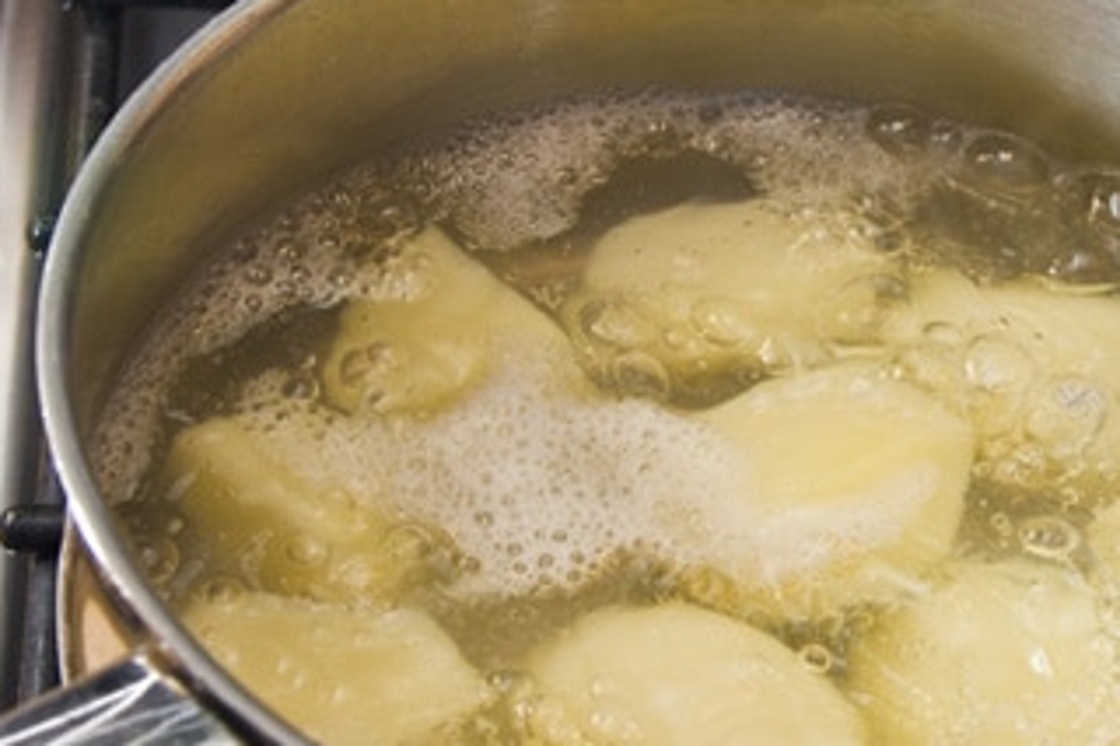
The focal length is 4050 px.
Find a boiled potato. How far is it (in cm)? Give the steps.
Location: (687, 716)
Edge pixels: (544, 702), (869, 740)
Span in pixels = √((869 − 544)² + (740 − 702)²) = 327 px
Actual span ≈ 5.2 cm
Depth = focal length × actual span / span in pixels = 4050 × 5.2 / 327 = 64.4 cm
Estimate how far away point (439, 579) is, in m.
0.680
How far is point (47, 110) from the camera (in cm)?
78.6
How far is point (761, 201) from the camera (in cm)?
75.7
